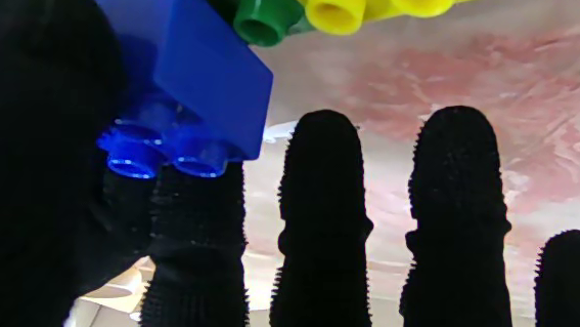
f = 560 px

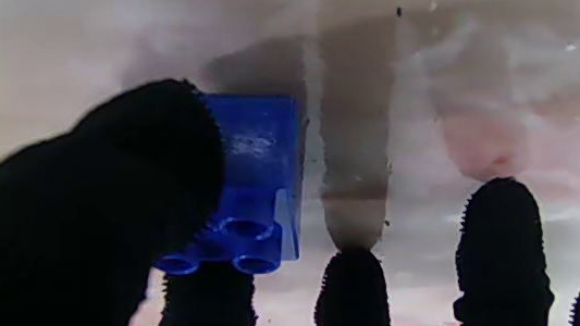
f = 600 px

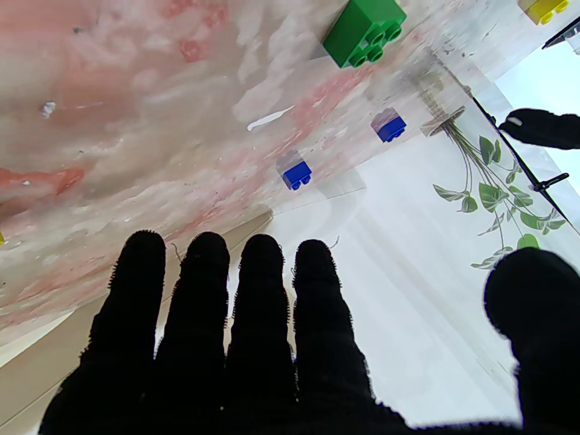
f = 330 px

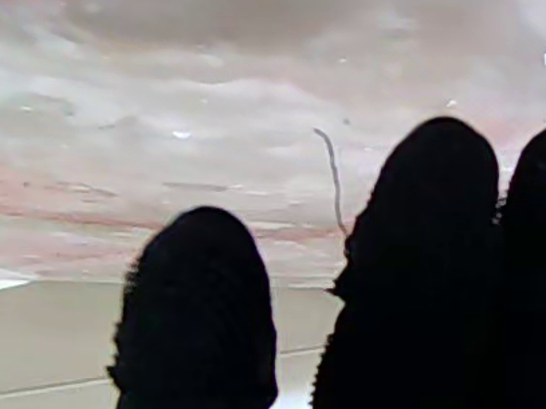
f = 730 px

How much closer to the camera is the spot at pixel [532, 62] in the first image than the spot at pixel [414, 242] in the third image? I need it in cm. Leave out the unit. 63.9
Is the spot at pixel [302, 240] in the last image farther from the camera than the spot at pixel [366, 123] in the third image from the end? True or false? true
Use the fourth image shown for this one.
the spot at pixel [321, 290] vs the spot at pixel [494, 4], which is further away spot at pixel [321, 290]
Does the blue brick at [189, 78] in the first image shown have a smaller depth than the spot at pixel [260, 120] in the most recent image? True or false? true
